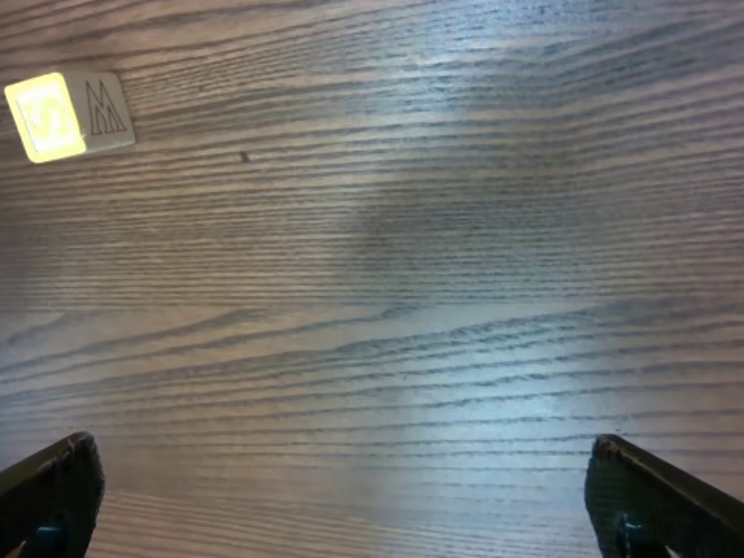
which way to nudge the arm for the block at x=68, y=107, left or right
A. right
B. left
B.
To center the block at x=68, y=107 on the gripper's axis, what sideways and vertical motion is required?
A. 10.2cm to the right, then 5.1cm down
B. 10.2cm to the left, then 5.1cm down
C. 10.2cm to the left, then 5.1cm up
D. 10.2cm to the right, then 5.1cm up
C.
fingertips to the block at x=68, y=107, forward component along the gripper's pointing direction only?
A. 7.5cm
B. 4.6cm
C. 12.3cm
C.
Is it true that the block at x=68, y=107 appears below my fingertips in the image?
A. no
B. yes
A.
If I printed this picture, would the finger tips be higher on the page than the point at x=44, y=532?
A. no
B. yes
B.
